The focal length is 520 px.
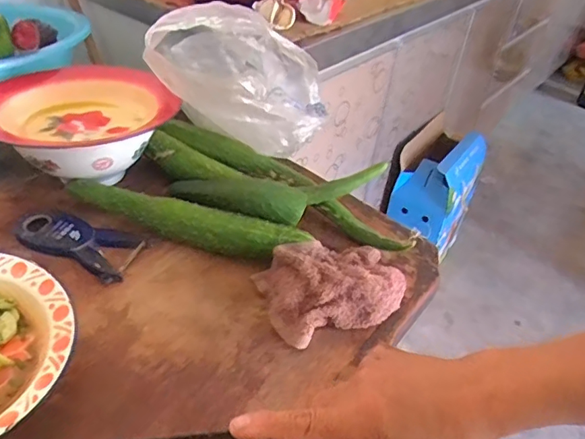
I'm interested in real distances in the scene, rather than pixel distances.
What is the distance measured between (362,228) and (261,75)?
0.235m

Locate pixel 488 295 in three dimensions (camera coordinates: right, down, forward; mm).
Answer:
(599, 233, 1578)

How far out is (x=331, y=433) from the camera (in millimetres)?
306

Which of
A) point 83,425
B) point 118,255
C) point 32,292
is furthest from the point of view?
point 118,255

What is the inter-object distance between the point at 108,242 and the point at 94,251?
2.2 centimetres

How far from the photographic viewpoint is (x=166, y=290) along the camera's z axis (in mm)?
547

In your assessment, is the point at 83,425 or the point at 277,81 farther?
the point at 277,81

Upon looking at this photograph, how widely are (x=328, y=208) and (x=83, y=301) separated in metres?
0.294

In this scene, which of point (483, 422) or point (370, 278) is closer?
point (483, 422)

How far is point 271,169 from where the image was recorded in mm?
666

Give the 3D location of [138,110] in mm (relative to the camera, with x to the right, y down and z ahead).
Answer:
(-196, -138, 660)

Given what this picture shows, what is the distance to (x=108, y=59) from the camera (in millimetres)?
1084

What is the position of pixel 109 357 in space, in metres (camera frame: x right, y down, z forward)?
(-0.168, 0.126, 0.475)

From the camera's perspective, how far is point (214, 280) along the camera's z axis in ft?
1.840

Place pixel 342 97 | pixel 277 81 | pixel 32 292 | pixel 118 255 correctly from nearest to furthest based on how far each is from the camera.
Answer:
pixel 32 292 → pixel 118 255 → pixel 277 81 → pixel 342 97

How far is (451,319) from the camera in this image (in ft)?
4.795

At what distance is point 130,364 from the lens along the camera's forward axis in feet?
1.550

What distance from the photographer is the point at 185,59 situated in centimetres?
71.4

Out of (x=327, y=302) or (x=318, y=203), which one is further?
(x=318, y=203)

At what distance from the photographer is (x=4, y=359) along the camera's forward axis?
0.456 m

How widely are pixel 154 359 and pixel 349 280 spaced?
203 mm

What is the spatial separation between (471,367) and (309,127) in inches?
13.20

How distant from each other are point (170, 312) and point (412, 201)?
1053 mm
